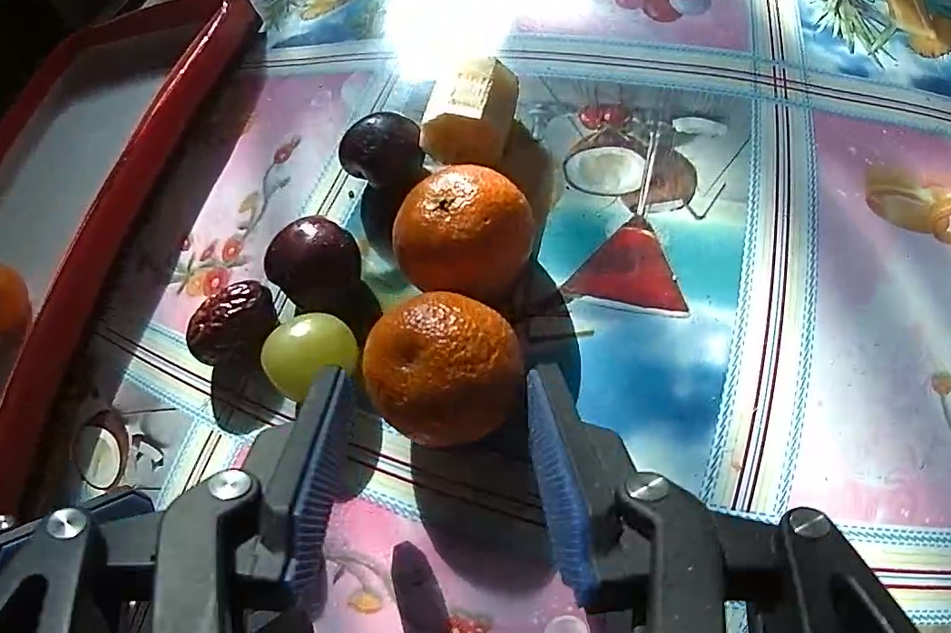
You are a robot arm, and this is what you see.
Q: Say right or left: which way should the green grape near (312, 342) move to be centred horizontally in this photo?
A: Right
Q: So the gripper opens to 2 cm. Is the orange near (443, 358) too wide for it? (yes/no)
A: Yes
